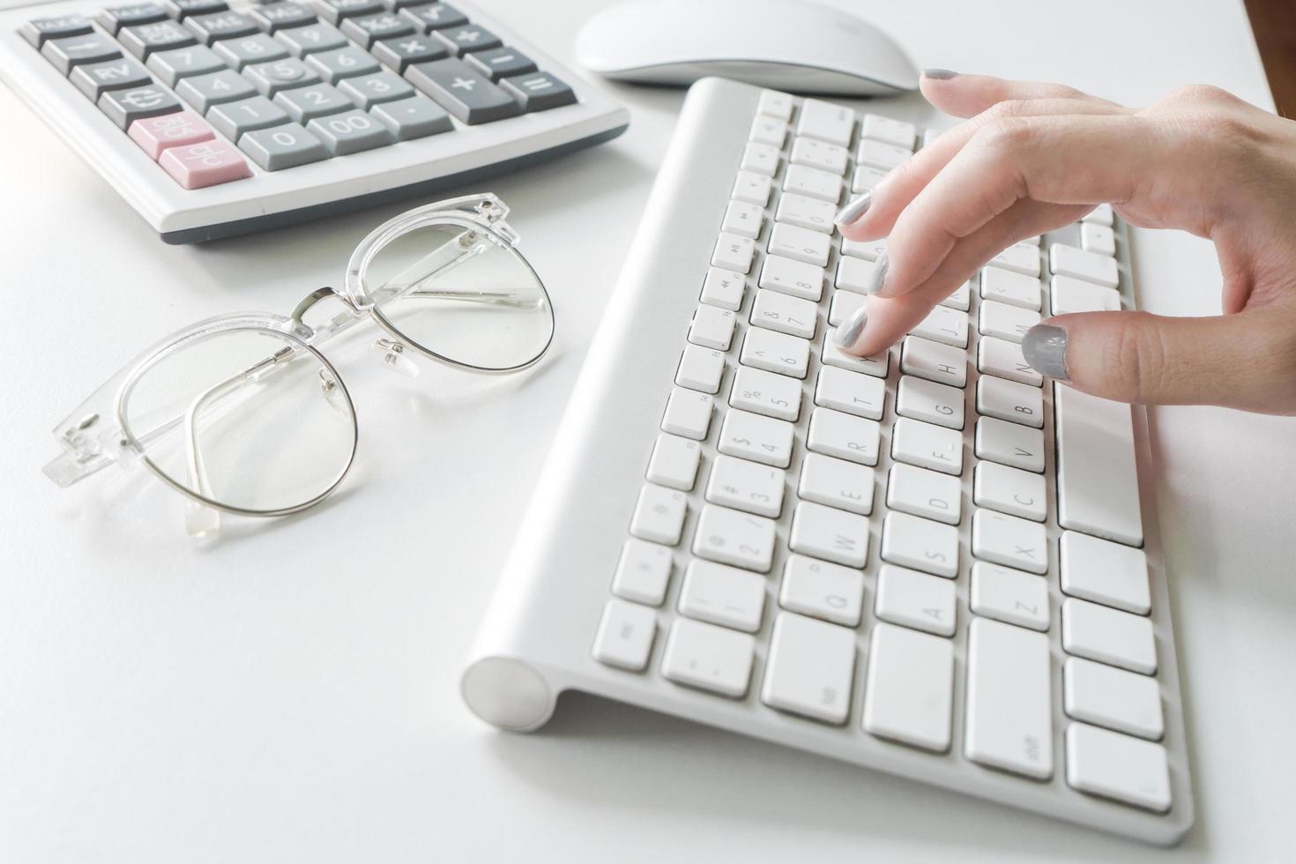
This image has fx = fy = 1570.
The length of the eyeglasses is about 13.1 cm.
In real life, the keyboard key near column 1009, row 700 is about 3.2 cm long.
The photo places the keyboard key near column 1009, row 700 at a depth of 33.1 cm.
